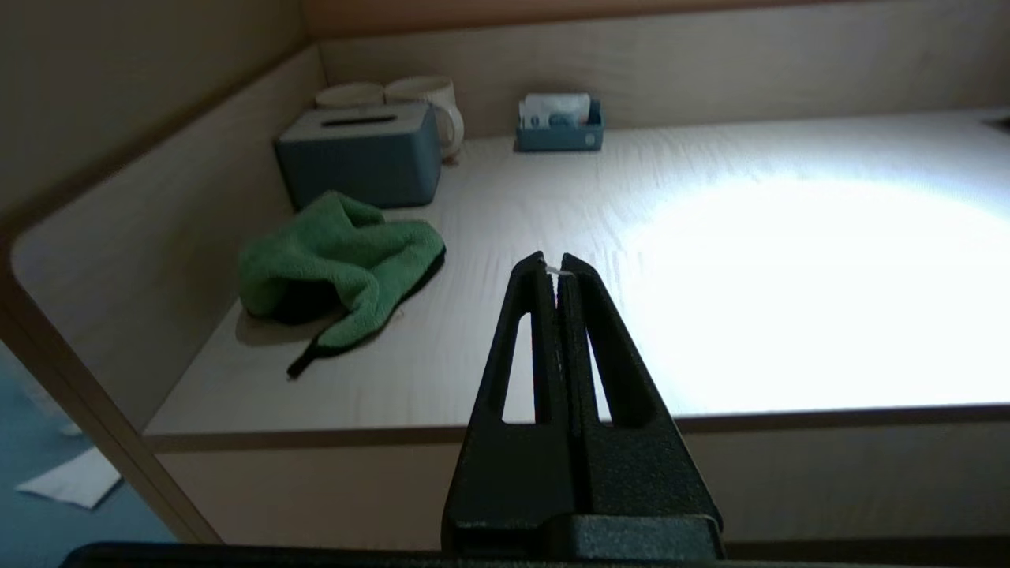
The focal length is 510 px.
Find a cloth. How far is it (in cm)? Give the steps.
Location: (352, 261)
Edge pixels: (266, 316), (416, 221)
Span in the image = sqrt((416 - 266)^2 + (316 - 221)^2) = 178 px
Actual span ≈ 15.7 cm
Depth = focal length * actual span / span in the image = 510 * 15.7 / 178 = 45.0 cm
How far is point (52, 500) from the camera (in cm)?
58.7
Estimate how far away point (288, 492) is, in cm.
38.7
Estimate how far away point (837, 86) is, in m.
0.715
